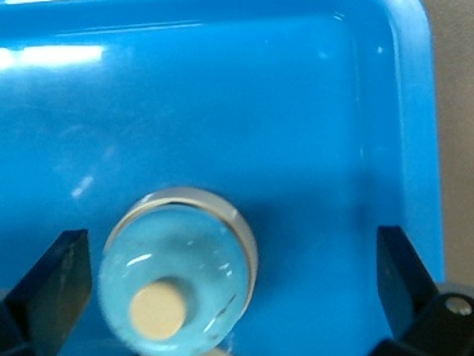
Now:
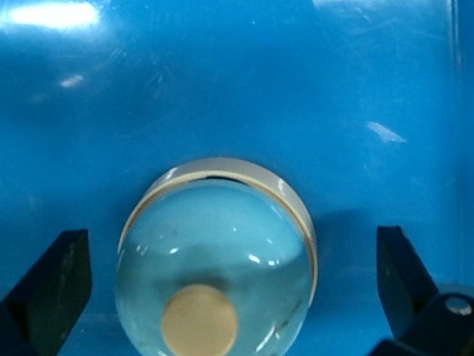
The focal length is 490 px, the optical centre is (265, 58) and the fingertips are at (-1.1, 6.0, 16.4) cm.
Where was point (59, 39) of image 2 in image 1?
[61, 99]
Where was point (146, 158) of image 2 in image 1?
[127, 187]
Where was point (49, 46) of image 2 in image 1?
[54, 104]
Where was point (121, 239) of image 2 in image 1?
[105, 248]
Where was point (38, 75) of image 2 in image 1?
[46, 126]
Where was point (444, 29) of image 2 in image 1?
[349, 84]
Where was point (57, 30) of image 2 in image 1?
[60, 92]
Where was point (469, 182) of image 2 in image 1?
[370, 198]
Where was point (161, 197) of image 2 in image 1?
[135, 218]
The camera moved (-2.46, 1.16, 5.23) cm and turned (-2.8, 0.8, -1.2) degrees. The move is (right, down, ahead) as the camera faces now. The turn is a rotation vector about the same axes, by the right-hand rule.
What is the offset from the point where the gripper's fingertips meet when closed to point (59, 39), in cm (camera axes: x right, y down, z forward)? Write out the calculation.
Match in image 1: (61, 99)
Lens distortion: small
With the camera's turn undone = (61, 99) rotated by (2.8, -0.8, 1.2) degrees = (53, 71)
Parallax in y = 71 - 39 = 32 px
Pixels from centre = 71 - 58 = 13 px
Depth = (focal length × move down - pixels from centre × move ahead) / parallax = (490 × 1.16 - 13 × 5.23) / 32 = (568.4 - 67.99) / 32 = 500.41 / 32 = 15.6 cm
Right of the camera = (x - centre x) × depth / focal length = (59 - 265) × 15.6 / 490 = -6.6 cm
Down from the camera = (y - centre y) × depth / focal length = (39 - 58) × 15.6 / 490 = -0.6 cm
From the fingertips = (right, down, depth) - fingertips = (-6.6, -0.6, 15.6) - (-1.1, 6.0, 16.4) = (-5.5, -6.6, -0.8) cm
Would the fingertips close on that exact spot? no
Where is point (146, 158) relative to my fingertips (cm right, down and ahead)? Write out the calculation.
Match in image 1: (127, 187)
Lens distortion: small
With the camera's turn undone = (127, 187) rotated by (2.8, -0.8, 1.2) degrees = (119, 159)
Parallax in x = 119 - 146 = -27 px
Pixels from centre = 119 - 265 = -146 px
Depth = (focal length × move right - pixels from centre × move ahead) / parallax = (490 × (-2.46) - (-146) × 5.23) / (-27) = (-1205.4 - (-763.58)) / (-27) = -441.82 / (-27) = 16.4 cm
Right of the camera = (x - centre x) × depth / focal length = (146 - 265) × 16.4 / 490 = -4.0 cm
Down from the camera = (y - centre y) × depth / focal length = (158 - 58) × 16.4 / 490 = 3.3 cm
From the fingertips = (right, down, depth) - fingertips = (-4.0, 3.3, 16.4) - (-1.1, 6.0, 16.4) = (-2.9, -2.7, 0.0) cm
Would the fingertips close on that exact spot? no
